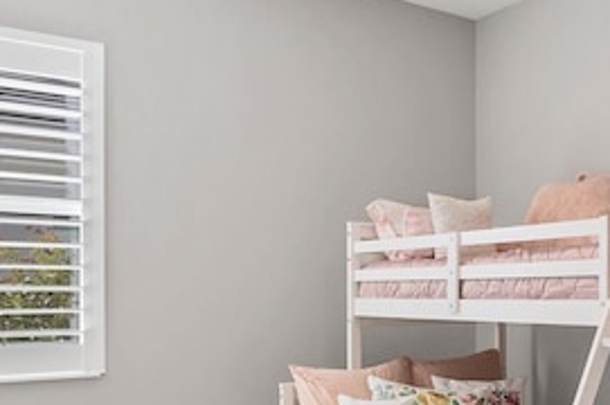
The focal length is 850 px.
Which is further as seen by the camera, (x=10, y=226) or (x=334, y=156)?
(x=334, y=156)

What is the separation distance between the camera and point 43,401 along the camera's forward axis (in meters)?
3.38

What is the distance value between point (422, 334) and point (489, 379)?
52cm

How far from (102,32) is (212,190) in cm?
79

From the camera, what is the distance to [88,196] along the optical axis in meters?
3.54

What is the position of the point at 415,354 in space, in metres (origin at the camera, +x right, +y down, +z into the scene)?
(0.57, 0.79, 4.30)

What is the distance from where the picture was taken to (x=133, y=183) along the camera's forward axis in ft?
12.0

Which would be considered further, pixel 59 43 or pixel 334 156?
pixel 334 156

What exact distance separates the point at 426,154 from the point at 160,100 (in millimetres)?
1480

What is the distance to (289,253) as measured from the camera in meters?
4.04

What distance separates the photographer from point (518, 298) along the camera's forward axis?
2897 millimetres

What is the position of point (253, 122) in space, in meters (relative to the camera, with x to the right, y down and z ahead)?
(-0.23, -0.36, 3.98)

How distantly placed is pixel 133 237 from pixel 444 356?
177 centimetres

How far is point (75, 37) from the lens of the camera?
3.59 metres

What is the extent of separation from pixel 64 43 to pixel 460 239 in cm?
177

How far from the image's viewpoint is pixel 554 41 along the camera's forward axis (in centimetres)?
423

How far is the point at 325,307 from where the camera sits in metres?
4.11

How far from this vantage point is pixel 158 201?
371cm

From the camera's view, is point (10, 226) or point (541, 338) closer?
point (10, 226)

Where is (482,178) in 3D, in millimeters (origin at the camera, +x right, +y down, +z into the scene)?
(979, -126, 4627)

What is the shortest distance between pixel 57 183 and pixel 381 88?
1712mm
